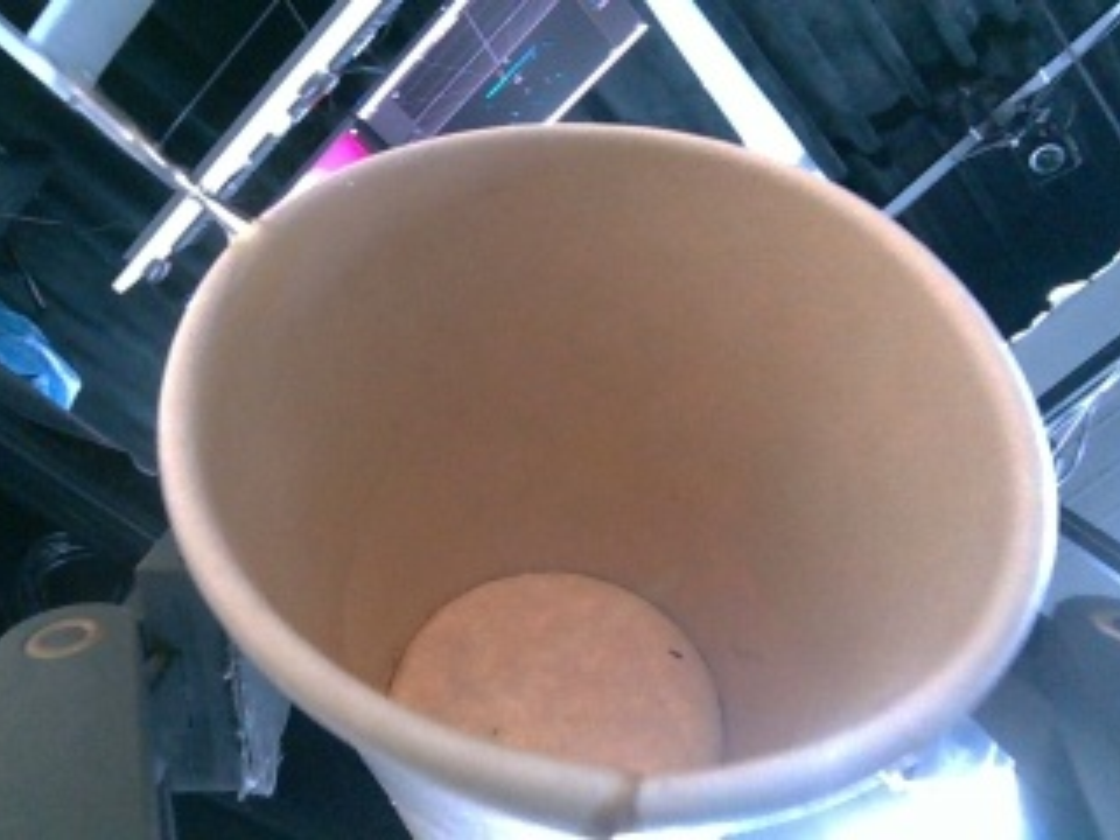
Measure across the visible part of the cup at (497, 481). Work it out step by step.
True size: about 7.1 cm
Edges: (167, 490), (1052, 466)
Size in the image = sqrt((1052 - 167)^2 + (490 - 466)^2) = 885 px
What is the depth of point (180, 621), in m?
0.07
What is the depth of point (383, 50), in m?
1.73
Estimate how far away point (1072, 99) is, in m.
1.91
